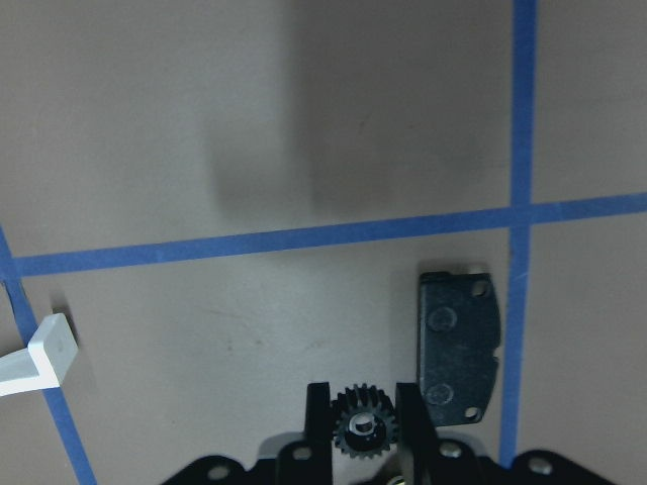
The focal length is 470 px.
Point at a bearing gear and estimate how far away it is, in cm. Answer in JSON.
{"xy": [354, 439], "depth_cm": 12.3}
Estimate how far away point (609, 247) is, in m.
0.232
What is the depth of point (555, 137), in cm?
21.1
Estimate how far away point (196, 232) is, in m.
0.218
